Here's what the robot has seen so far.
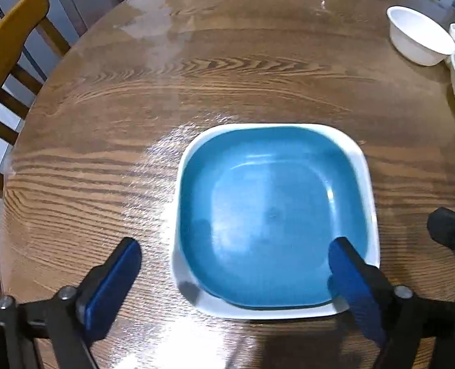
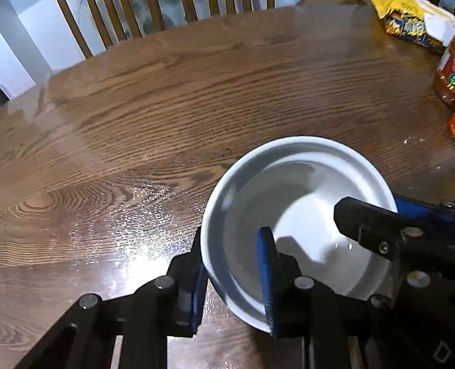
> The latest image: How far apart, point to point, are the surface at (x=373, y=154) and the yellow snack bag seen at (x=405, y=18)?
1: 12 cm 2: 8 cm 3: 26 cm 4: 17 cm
3: 26 cm
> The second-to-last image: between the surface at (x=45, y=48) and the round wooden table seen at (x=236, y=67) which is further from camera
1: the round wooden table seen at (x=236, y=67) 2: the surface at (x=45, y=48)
2: the surface at (x=45, y=48)
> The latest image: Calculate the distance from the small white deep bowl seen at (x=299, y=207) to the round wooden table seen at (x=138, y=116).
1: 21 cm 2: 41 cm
1: 21 cm
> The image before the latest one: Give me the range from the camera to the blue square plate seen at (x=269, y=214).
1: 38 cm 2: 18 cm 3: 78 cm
2: 18 cm
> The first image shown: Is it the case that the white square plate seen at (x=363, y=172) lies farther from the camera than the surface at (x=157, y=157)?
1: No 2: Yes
1: No
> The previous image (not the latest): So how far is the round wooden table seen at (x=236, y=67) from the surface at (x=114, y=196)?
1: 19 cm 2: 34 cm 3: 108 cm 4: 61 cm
1: 19 cm
